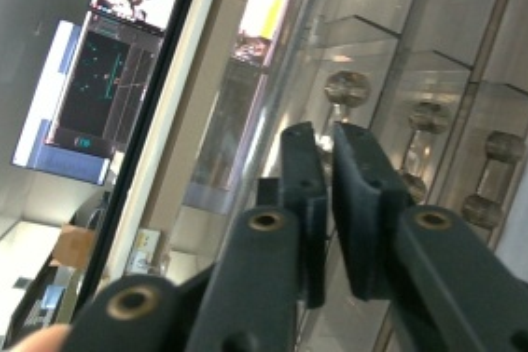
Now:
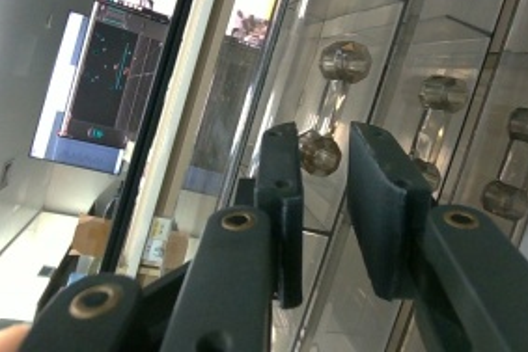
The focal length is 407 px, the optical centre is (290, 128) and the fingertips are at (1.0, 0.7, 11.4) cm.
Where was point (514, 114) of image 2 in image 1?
[490, 136]
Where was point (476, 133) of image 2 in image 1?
[458, 152]
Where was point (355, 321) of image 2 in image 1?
[344, 324]
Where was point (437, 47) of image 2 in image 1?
[425, 75]
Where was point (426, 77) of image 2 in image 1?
[415, 102]
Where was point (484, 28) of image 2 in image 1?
[465, 62]
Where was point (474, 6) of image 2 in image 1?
[458, 42]
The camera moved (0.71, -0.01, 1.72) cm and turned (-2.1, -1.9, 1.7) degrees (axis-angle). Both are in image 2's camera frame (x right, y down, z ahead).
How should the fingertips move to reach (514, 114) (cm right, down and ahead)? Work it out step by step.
In image 1: (490, 136)
Lens distortion: small
Without the rotation = (490, 136) rotated by (2.1, 1.9, -1.7) degrees = (507, 115)
Shift in x = 507 - 514 = -7 px, too small to triangulate
Estimated depth ~ 12.8 cm
Right of the camera = (x - centre x) * depth / focal length = (514 - 290) * 12.8 / 407 = 7.0 cm
Down from the camera = (y - centre y) * depth / focal length = (114 - 128) * 12.8 / 407 = -0.4 cm
From the fingertips = (right, down, depth) - fingertips = (7.0, -0.4, 12.8) - (1.0, 0.7, 11.4) = (6.0, -1.1, 1.4) cm
Between the fingers? no
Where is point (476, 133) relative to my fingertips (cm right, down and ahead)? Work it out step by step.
In image 1: (458, 152)
Lens distortion: small
Without the rotation = (458, 152) rotated by (2.1, 1.9, -1.7) degrees = (474, 132)
Shift in x = 474 - 476 = -2 px, too small to triangulate
Estimated depth ~ 11.7 cm
Right of the camera = (x - centre x) * depth / focal length = (476 - 290) * 11.7 / 407 = 5.3 cm
Down from the camera = (y - centre y) * depth / focal length = (133 - 128) * 11.7 / 407 = 0.1 cm
From the fingertips = (right, down, depth) - fingertips = (5.3, 0.1, 11.7) - (1.0, 0.7, 11.4) = (4.3, -0.6, 0.3) cm
Between the fingers? maybe
